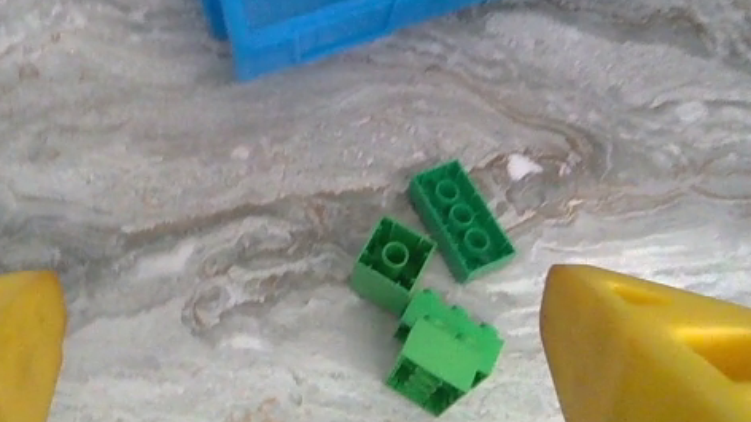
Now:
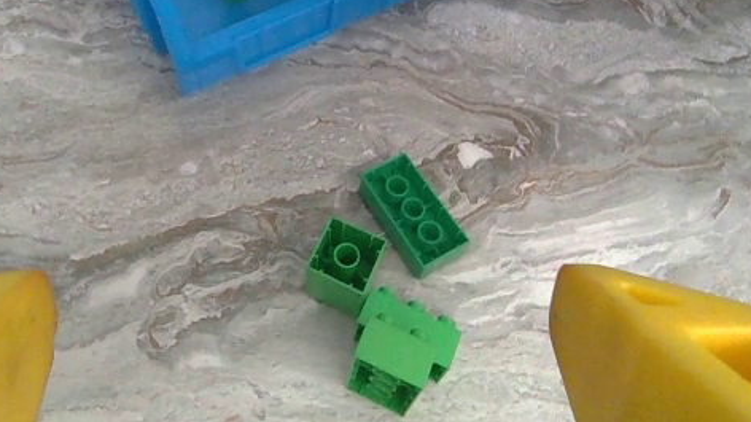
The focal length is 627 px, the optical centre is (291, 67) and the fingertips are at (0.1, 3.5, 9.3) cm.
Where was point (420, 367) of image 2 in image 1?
[464, 371]
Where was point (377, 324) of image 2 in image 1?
[424, 324]
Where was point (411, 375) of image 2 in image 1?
[455, 378]
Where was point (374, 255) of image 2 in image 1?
[422, 257]
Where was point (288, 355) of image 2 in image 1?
[328, 346]
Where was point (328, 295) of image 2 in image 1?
[372, 291]
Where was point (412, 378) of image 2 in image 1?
[457, 381]
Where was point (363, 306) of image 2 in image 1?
[407, 306]
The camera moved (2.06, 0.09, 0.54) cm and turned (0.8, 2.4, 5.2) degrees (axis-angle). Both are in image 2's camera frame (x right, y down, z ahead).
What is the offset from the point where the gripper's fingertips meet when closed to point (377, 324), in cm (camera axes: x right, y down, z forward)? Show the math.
Match in image 1: (424, 324)
Lens distortion: small
Corrected for the turn = (424, 324) rotated by (-0.8, -2.4, -5.2) degrees = (420, 320)
Disparity in x = 420 - 377 = 43 px
Pixels from centre = 420 - 291 = 129 px
Depth = (focal length · move right - pixels from centre · move ahead) / disparity = (627 · 2.06 - 129 · 0.54) / 43 = (1291.62 - 69.66) / 43 = 1221.96 / 43 = 28.4 cm
Right of the camera = (x - centre x) · depth / focal length = (377 - 291) · 28.4 / 627 = 3.9 cm
Down from the camera = (y - centre y) · depth / focal length = (324 - 67) · 28.4 / 627 = 11.6 cm
From the fingertips = (right, down, depth) - fingertips = (3.9, 11.6, 28.4) - (0.1, 3.5, 9.3) = (3.8, 8.1, 19.1) cm
Would closing now pinch that exact spot? no
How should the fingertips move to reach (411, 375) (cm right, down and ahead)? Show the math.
Match in image 1: (455, 378)
Lens distortion: small
Corrected for the turn = (455, 378) rotated by (-0.8, -2.4, -5.2) degrees = (456, 371)
Disparity in x = 456 - 411 = 45 px
Pixels from centre = 456 - 291 = 165 px
Depth = (focal length · move right - pixels from centre · move ahead) / disparity = (627 · 2.06 - 165 · 0.54) / 45 = (1291.62 - 89.1) / 45 = 1202.52 / 45 = 26.7 cm
Right of the camera = (x - centre x) · depth / focal length = (411 - 291) · 26.7 / 627 = 5.1 cm
Down from the camera = (y - centre y) · depth / focal length = (375 - 67) · 26.7 / 627 = 13.1 cm
From the fingertips = (right, down, depth) - fingertips = (5.1, 13.1, 26.7) - (0.1, 3.5, 9.3) = (5.0, 9.6, 17.4) cm
Would closing now pinch that exact spot? no
